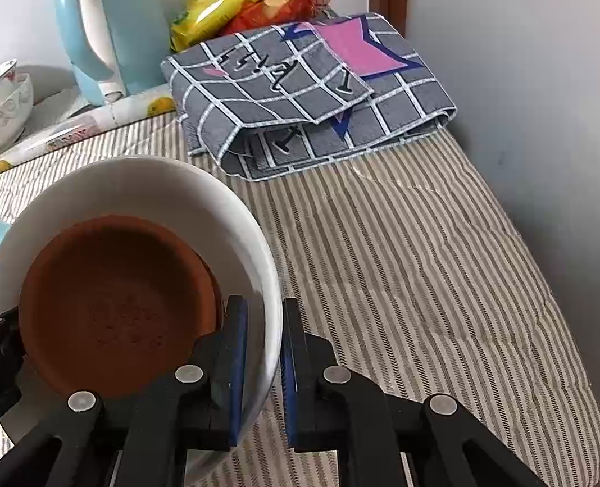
How far back from the lens is the surface at (60, 75)?
a. 126.9 centimeters
b. 73.9 centimeters
c. 25.1 centimeters
d. 43.0 centimeters
Answer: d
depth of the surface at (392, 132)
a. 19.0 centimeters
b. 31.0 centimeters
Answer: b
What's the depth of the surface at (189, 256) in this frame?
a. 11.6 centimeters
b. 17.7 centimeters
c. 27.1 centimeters
d. 7.6 centimeters
Answer: a
I need to know: is the surface at (9, 84) nearer the camera than the surface at (307, 460) is?
a. Yes
b. No
Answer: b
Depth of the surface at (424, 250) from the viewer?
a. 26.1 centimeters
b. 47.1 centimeters
Answer: a
